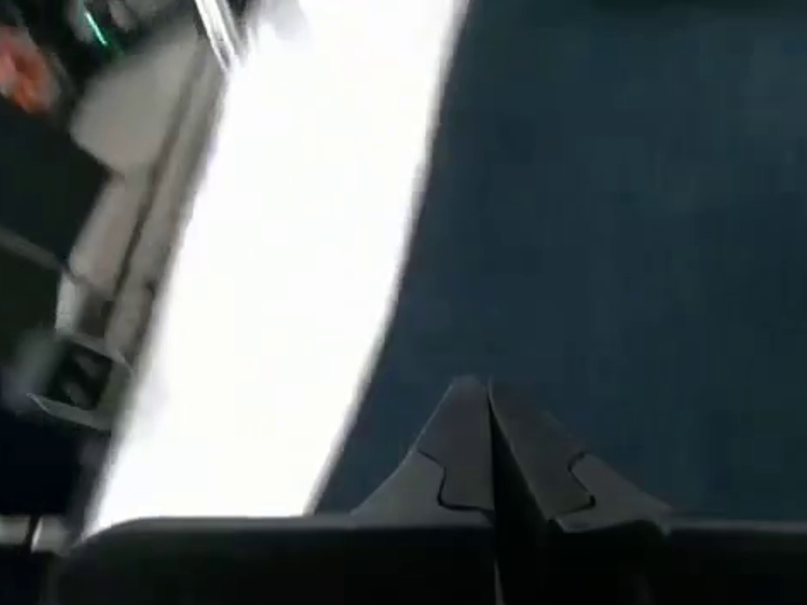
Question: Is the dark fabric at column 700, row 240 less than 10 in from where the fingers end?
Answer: yes

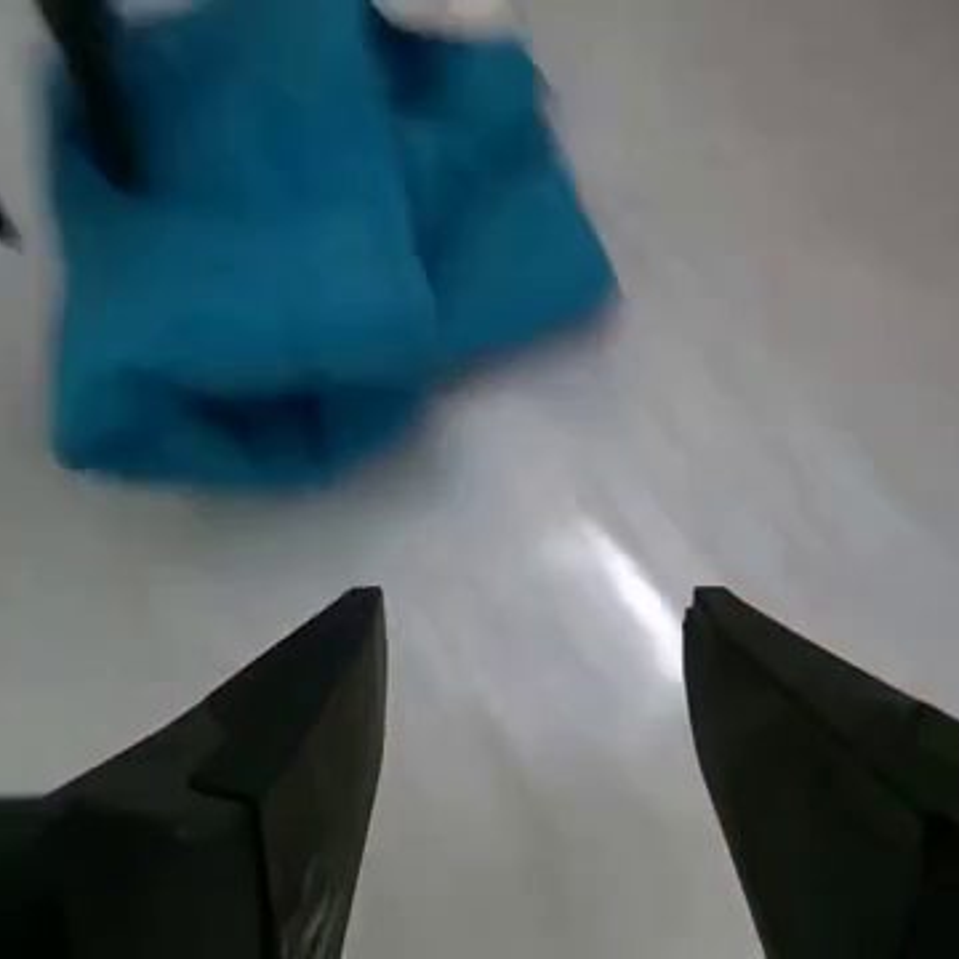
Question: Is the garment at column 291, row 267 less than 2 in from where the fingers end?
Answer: no

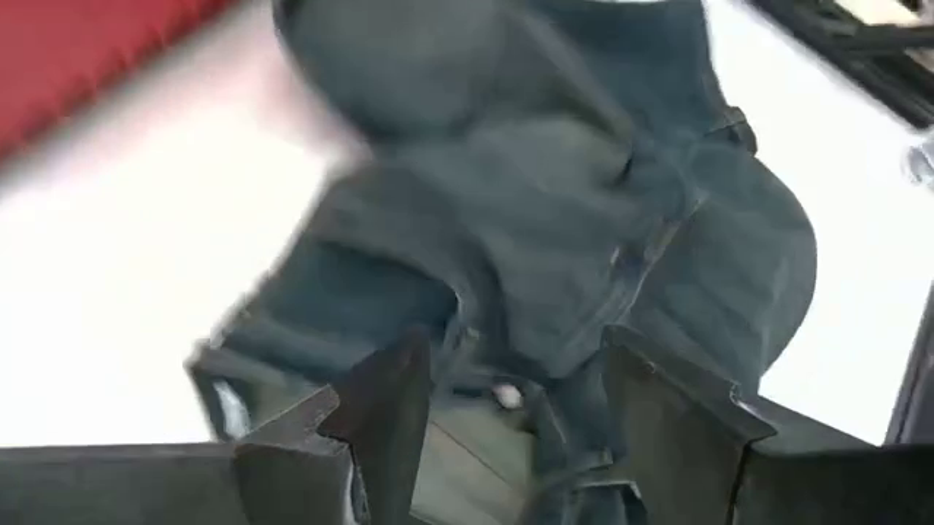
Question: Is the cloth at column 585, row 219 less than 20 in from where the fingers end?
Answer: yes

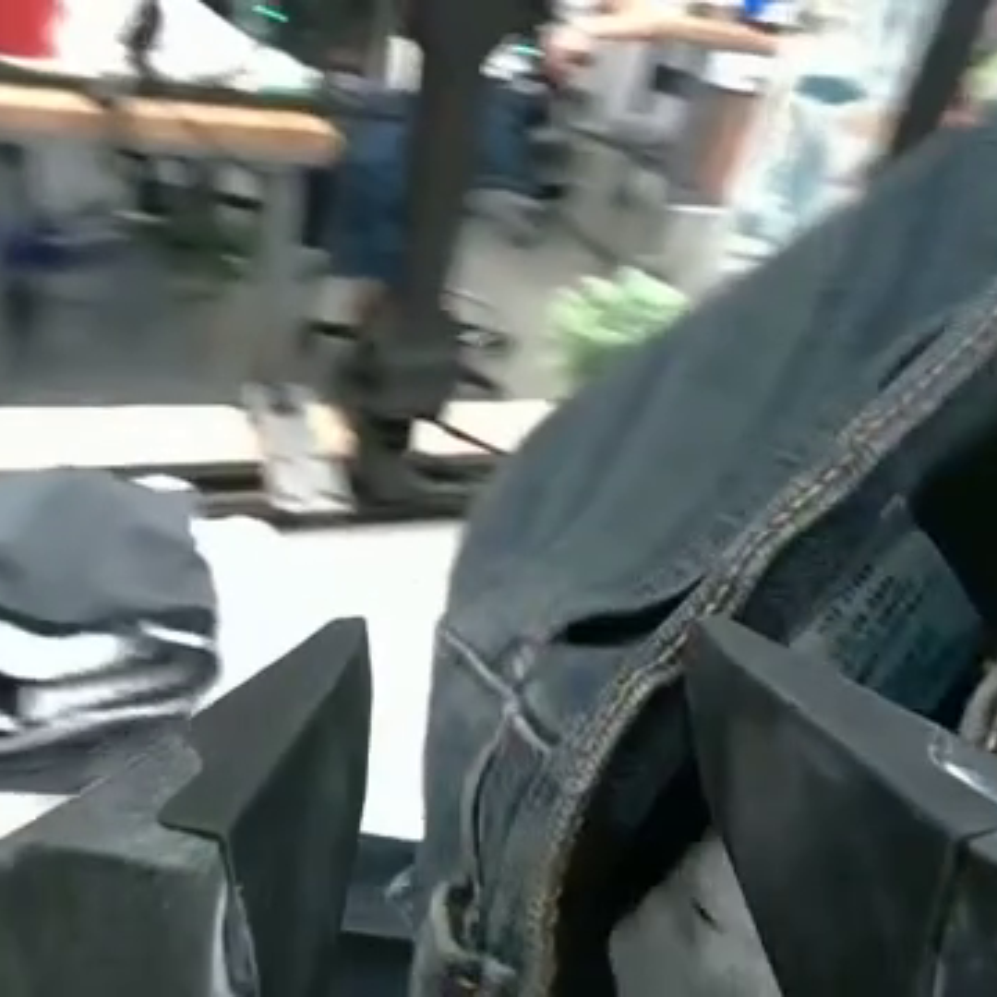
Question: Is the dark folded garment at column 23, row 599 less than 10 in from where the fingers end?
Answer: no

